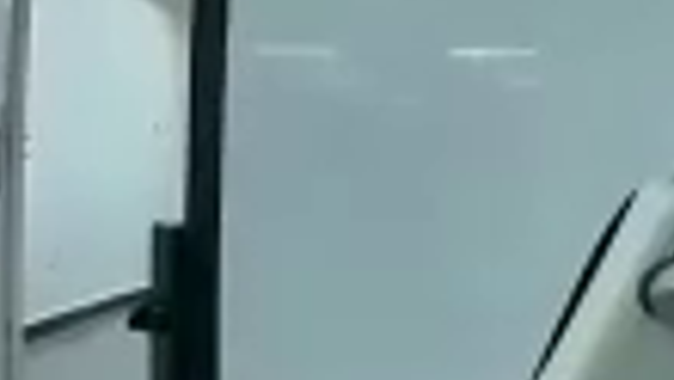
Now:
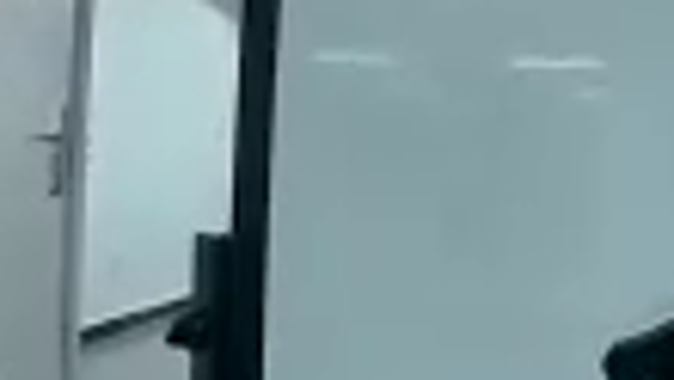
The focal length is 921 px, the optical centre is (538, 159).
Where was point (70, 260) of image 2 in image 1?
[10, 257]
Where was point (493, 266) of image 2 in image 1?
[431, 251]
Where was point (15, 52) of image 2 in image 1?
out of view
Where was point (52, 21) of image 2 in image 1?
out of view
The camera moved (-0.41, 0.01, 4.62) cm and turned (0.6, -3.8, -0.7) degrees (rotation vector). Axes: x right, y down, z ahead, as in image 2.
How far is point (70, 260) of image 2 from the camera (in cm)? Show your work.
In image 1: (10, 257)
Lens distortion: too large to triangulate
Depth ≈ 328.5 cm
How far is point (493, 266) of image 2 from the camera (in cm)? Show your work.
In image 1: (431, 251)
Lens distortion: small
Corrected for the turn = (431, 251) rotated by (-0.6, 3.8, 0.7) degrees = (491, 259)
Disparity in y = 259 − 266 = -7 px, too small to triangulate
Depth ≈ 67.0 cm
